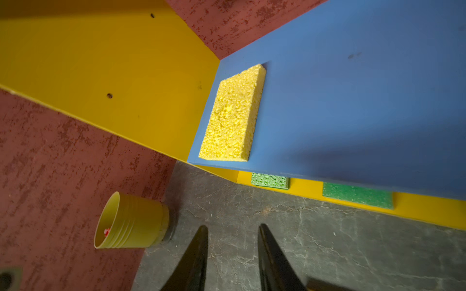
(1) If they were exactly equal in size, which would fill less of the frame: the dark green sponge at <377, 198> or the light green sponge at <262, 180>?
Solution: the light green sponge
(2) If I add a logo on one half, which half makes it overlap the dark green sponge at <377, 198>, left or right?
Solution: right
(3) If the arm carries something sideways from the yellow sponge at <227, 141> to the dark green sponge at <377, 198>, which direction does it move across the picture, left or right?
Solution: right
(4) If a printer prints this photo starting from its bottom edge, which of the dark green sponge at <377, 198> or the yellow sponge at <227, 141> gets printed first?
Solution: the dark green sponge
